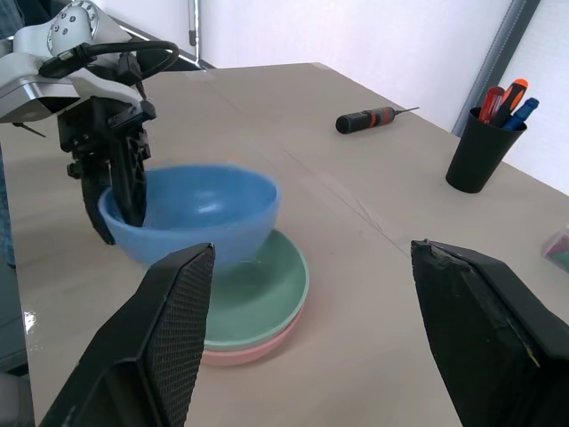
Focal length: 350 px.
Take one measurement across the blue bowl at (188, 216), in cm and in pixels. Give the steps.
Actual size ≈ 13.3 cm
Endpoints: (101, 211), (275, 221)
Size in the image = √((275 − 101)² + (221 − 211)²) = 174 px
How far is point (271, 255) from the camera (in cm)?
34.1
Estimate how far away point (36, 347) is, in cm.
28.8
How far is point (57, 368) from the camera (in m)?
0.28
